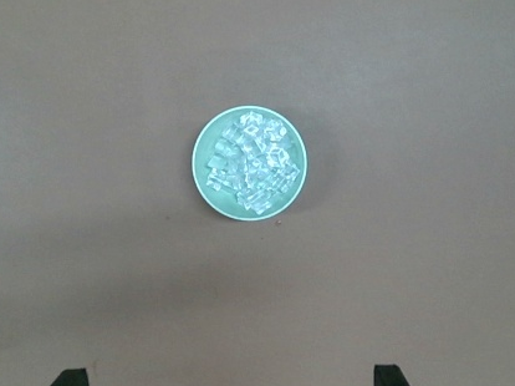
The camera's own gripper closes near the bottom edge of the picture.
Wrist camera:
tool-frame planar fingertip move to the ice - 0.3 cm to the right and 5.7 cm up
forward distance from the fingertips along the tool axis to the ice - 42.9 cm
